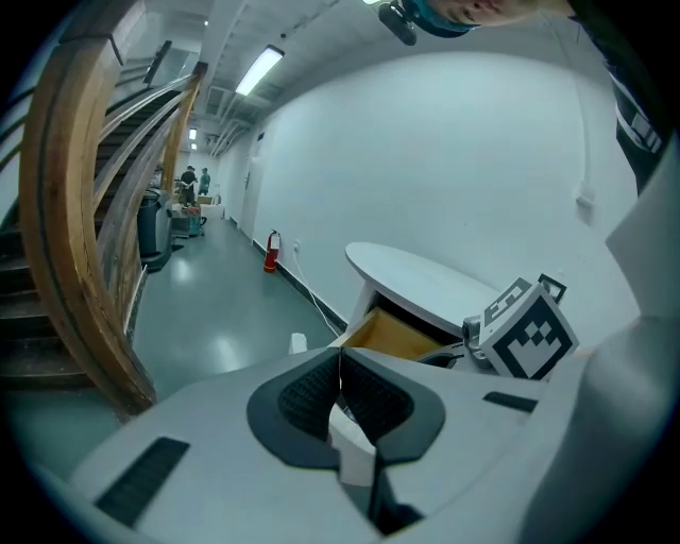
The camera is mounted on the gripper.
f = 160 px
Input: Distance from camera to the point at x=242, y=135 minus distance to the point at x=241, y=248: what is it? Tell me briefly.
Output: Roughly 94.3 centimetres farther from the camera.
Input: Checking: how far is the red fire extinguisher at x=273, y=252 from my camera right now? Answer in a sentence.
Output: Its depth is about 169.6 centimetres.
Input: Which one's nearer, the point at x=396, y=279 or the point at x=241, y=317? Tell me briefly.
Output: The point at x=396, y=279, it seems.
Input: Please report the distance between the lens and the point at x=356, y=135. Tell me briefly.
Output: About 100.0 centimetres from the camera.
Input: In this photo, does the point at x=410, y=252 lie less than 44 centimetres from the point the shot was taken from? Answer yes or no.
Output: no
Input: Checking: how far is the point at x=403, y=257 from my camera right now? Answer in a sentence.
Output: Its depth is about 53.4 centimetres.
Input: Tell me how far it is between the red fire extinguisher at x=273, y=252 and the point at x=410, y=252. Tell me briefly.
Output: Around 140.3 centimetres.
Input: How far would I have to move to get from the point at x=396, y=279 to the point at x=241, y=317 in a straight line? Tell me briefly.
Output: Best guess: 119.6 centimetres.
